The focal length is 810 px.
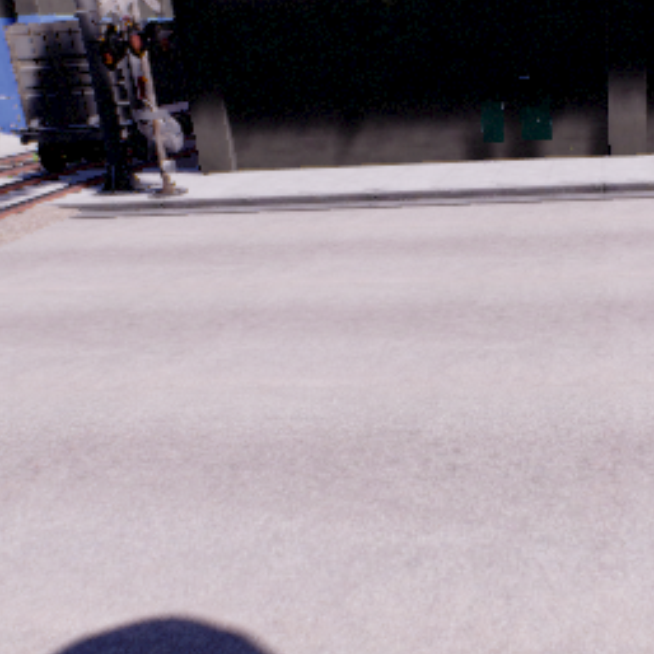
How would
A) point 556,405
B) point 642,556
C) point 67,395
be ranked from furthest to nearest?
1. point 67,395
2. point 556,405
3. point 642,556

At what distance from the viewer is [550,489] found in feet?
20.4

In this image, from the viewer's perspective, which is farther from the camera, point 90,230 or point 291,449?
point 90,230

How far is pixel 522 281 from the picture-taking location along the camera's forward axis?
11.5 m

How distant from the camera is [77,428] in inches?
343

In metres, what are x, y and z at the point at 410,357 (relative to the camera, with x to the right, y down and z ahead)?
(1.01, 0.34, 9.27)

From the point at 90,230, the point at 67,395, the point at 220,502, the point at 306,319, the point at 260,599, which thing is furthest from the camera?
the point at 90,230

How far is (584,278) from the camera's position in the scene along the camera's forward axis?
1122cm

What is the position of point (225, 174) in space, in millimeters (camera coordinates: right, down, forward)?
(-2514, -4149, 22927)

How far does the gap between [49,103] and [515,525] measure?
21201 millimetres

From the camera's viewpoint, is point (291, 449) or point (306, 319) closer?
point (291, 449)

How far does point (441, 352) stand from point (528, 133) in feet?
41.4

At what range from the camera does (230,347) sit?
34.1 feet

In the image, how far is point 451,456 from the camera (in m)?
6.97

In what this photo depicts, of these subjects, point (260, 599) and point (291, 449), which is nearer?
point (260, 599)

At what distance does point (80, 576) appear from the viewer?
246 inches

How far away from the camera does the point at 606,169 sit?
59.2 ft

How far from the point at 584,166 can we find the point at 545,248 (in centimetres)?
670

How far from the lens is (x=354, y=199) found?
1825 cm

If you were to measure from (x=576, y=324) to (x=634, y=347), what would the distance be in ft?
3.39

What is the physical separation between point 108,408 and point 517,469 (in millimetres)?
4505

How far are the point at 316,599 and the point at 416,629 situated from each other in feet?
2.49

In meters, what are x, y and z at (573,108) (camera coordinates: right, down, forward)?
(6.30, -5.58, 19.71)
